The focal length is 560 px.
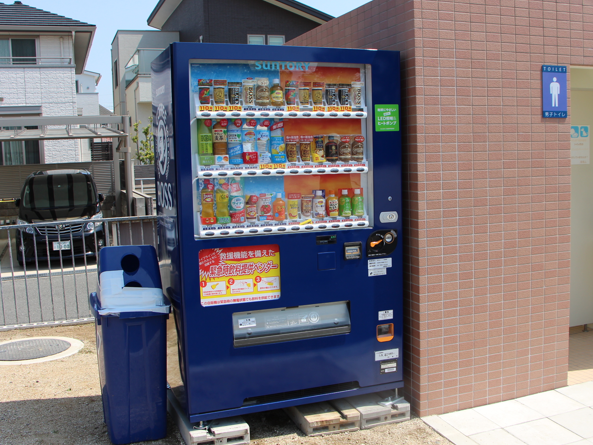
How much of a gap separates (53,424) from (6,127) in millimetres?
14643

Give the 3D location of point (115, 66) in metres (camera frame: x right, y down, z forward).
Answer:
(-10.52, -9.07, 32.99)

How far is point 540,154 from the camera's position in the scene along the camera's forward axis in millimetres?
4344

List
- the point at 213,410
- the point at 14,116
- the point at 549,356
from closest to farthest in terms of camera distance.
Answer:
the point at 213,410
the point at 549,356
the point at 14,116

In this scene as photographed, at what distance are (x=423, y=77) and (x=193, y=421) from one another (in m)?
2.85

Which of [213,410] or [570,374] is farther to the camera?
[570,374]

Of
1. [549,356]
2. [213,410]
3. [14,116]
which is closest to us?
[213,410]

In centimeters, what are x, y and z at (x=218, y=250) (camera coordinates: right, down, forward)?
(-52, 19, 378)

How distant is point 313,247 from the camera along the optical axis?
3901 mm

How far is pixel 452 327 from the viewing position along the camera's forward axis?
414cm

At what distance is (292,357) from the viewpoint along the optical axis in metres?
3.89

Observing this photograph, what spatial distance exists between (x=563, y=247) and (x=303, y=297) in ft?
7.34

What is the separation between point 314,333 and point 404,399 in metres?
0.97

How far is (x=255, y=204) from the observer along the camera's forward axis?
385cm

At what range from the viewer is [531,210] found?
4.34 m

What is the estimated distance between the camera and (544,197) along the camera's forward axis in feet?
14.4

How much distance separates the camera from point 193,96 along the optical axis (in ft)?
12.0

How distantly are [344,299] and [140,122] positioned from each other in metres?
23.4

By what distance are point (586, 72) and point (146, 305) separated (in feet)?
16.2

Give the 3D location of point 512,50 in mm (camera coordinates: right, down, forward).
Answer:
(1667, -1329, 4201)

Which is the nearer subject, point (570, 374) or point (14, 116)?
point (570, 374)

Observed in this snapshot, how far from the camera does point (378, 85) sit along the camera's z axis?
12.8 ft

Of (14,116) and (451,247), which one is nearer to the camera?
(451,247)
